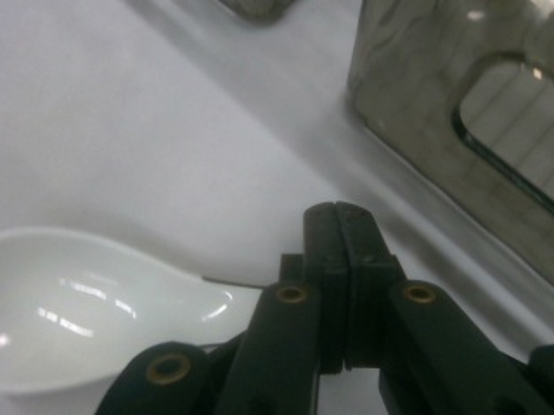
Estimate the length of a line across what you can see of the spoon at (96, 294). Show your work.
Physical size ≈ 3.4 cm
Edge pixels: (96, 237), (96, 379)
Apparent size = 379 - 237 = 142 px
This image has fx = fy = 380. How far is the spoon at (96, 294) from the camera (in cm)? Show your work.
Depth = focal length * physical size / apparent size = 380 * 3.4 / 142 = 9.1 cm
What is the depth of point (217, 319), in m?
0.09
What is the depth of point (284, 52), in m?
0.14
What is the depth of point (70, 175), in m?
0.12
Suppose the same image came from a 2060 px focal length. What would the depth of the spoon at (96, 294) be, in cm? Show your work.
Depth = focal length * physical size / apparent size = 2060 * 3.4 / 142 = 49.3 cm
